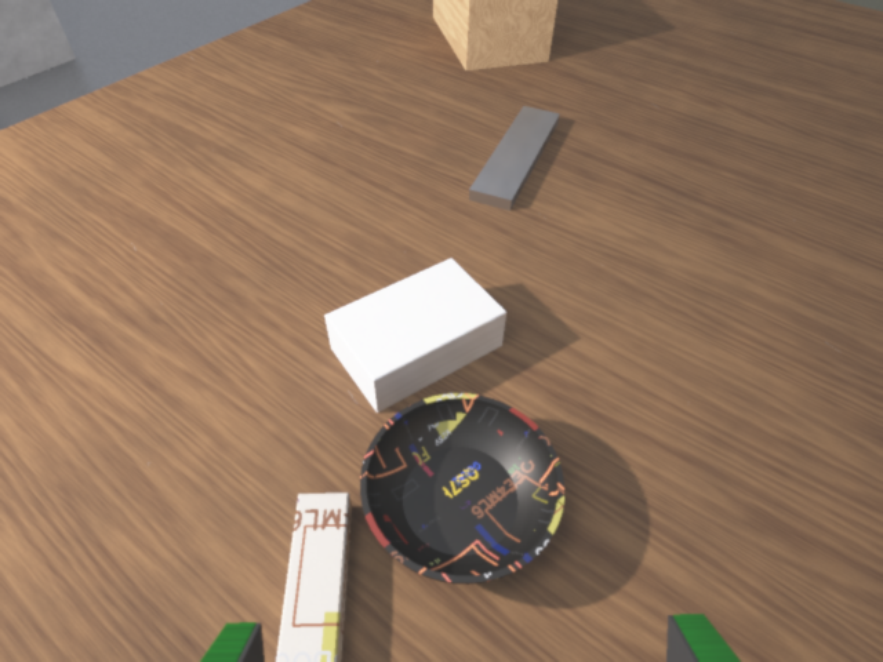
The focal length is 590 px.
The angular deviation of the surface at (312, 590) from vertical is 90°.
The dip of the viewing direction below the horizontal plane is 49°.
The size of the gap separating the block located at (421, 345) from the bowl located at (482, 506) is 1.9 cm.
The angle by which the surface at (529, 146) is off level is 0°.
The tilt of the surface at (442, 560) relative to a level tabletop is 41°.
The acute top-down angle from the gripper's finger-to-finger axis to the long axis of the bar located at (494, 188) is 67°.
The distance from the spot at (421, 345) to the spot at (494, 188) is 15.7 cm.
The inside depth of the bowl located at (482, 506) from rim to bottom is 1.8 cm.
